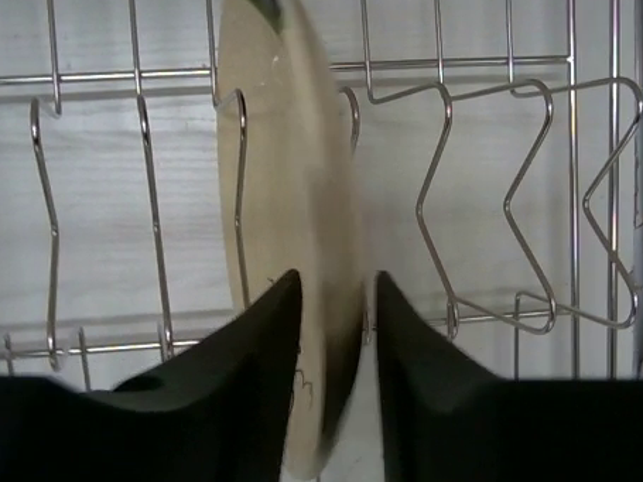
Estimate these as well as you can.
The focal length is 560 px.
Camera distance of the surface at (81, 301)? 25.6 cm
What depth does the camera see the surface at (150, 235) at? 25.3 cm
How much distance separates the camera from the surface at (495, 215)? 25.5 cm
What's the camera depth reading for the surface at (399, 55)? 24.4 cm
